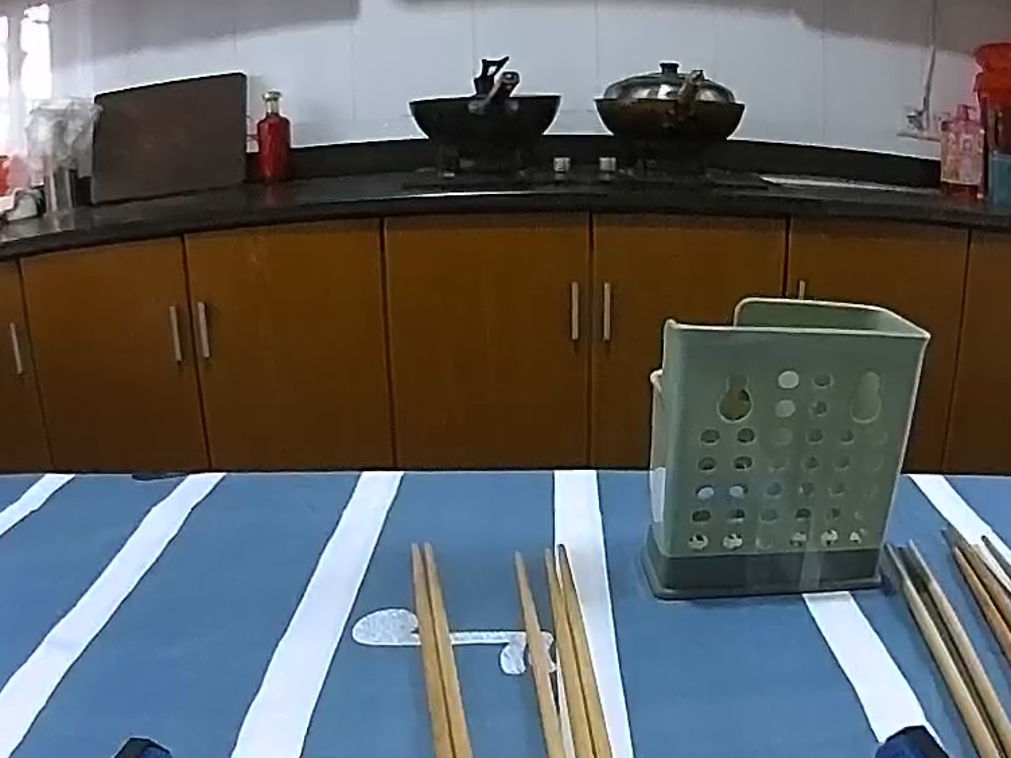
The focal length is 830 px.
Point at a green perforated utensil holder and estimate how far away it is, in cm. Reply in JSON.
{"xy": [781, 451], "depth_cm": 39.5}
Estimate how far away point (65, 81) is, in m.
1.743
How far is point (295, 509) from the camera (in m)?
0.525
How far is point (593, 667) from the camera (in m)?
0.367
